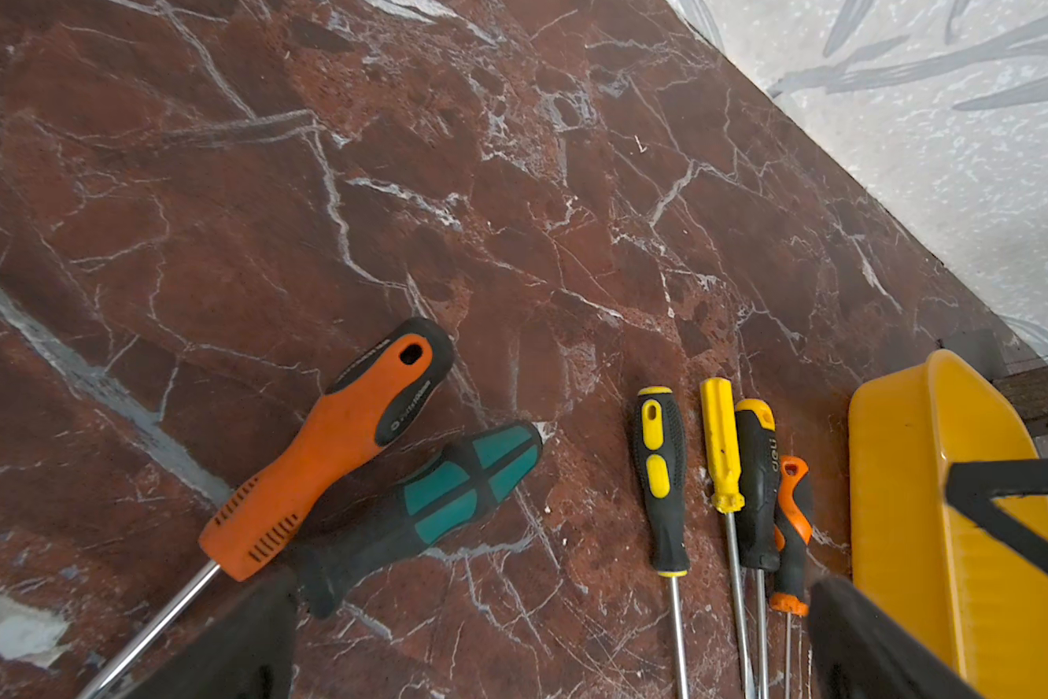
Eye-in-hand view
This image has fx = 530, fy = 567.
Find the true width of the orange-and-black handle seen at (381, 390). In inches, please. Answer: 0.9
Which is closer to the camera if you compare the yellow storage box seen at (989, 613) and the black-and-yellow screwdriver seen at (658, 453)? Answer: black-and-yellow screwdriver
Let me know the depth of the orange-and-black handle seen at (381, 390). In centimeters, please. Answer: 18.6
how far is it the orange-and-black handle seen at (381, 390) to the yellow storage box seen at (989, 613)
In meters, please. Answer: 0.468
